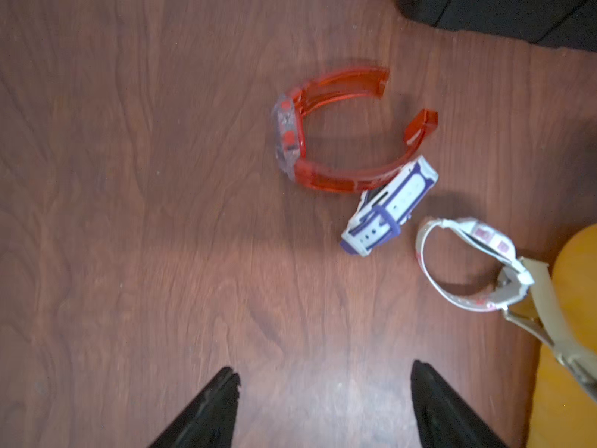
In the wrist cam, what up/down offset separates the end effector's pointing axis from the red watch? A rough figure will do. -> up by 9 cm
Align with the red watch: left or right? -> right
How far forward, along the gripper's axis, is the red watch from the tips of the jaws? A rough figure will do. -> ~13 cm
